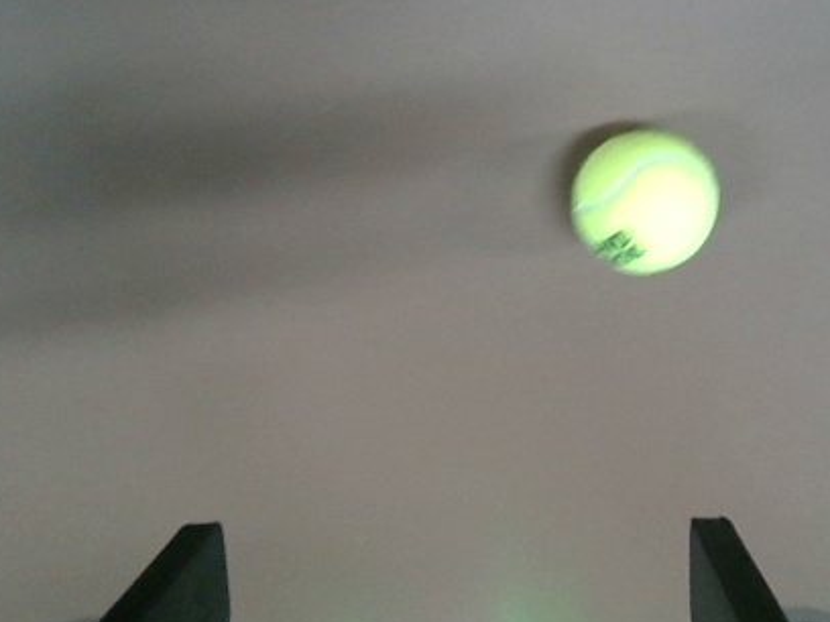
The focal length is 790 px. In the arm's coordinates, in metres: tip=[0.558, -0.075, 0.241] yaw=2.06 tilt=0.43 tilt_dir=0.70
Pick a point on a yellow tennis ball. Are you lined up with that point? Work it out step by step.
Yellow tennis ball: pixel (647, 198)
Going straight down, the gripper lands at: (431, 112)
Offset right in the image: about 0.093 m
Offset up in the image: about -0.025 m
Image right, in the arm's axes = (cos(yaw), sin(yaw)) = (cos(2.06), sin(2.06)) = (-0.470, 0.883)
Image up, in the arm's axes = (-sin(yaw), cos(yaw)) = (-0.883, -0.470)
Move = offset right * image right + offset up * image up = 0.093 * (-0.470, 0.883) + (-0.025) * (-0.883, -0.470) = (-0.022, 0.094) m
New position = tip + move = (0.558, -0.075) + (-0.022, 0.094) = (0.536, 0.019) m
Length of the move = sqrt((-0.022)^2 + 0.094^2) = 0.097 m
Lined up (within 0.02 m)? 0.097 >= 0.02, so no
